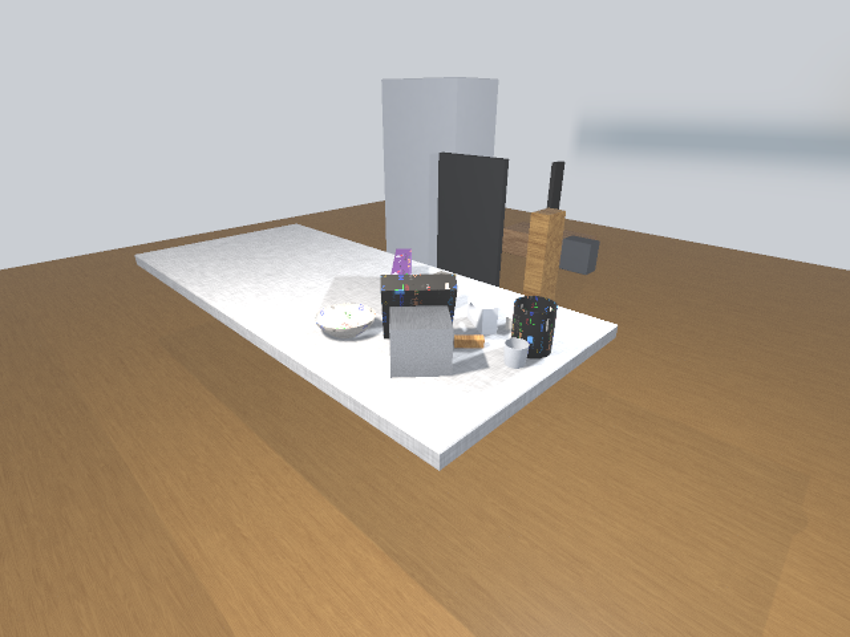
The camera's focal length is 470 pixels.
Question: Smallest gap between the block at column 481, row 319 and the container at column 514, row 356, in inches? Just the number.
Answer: 3.5

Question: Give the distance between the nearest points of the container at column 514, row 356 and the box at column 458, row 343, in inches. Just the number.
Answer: 1.9

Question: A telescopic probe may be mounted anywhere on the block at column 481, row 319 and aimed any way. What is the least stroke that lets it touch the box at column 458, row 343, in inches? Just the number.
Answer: 1.3

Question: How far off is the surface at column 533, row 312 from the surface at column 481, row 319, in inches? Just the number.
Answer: 5.0

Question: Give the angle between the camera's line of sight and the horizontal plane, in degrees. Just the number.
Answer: 25

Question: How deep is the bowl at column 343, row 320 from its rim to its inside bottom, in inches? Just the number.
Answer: 1.0

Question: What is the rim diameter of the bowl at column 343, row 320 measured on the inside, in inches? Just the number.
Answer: 4.3

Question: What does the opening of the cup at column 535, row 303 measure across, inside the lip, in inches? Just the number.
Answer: 2.7

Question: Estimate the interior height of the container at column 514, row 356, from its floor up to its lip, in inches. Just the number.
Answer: 1.3

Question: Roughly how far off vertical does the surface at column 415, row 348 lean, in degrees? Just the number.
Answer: 0

